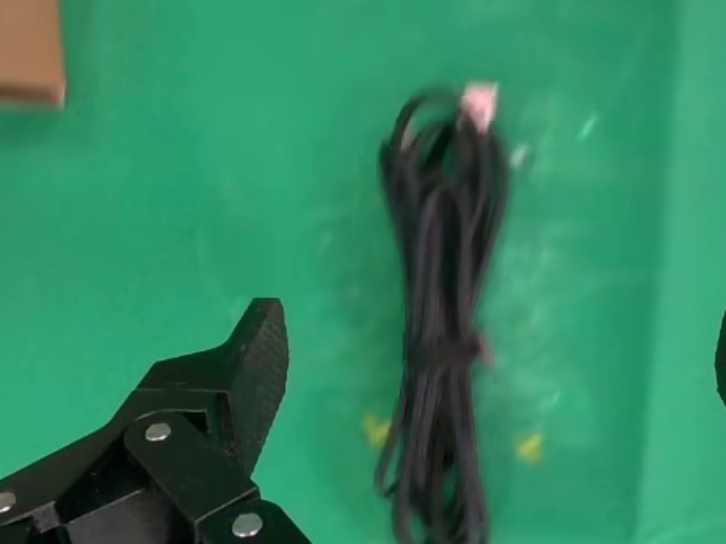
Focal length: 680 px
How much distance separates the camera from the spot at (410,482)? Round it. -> 27 cm.
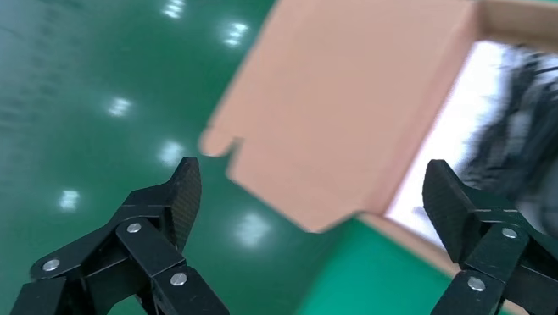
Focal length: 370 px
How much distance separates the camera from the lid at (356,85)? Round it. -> 39 cm.
